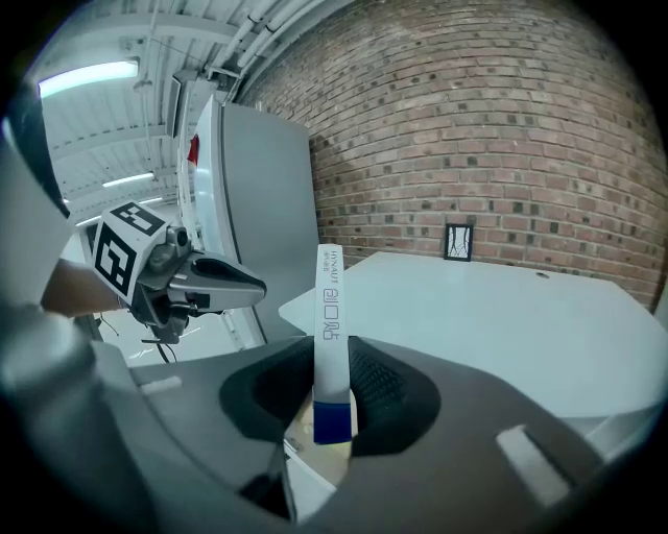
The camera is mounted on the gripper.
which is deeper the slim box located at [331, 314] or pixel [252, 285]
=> Pixel [252, 285], by depth.
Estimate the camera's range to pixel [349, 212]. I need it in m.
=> Depth: 0.868 meters.
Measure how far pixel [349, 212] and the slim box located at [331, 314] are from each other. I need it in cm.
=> Around 83.0 centimeters.
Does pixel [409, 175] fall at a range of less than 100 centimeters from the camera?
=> yes
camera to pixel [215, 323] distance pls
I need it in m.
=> 1.212 meters from the camera.
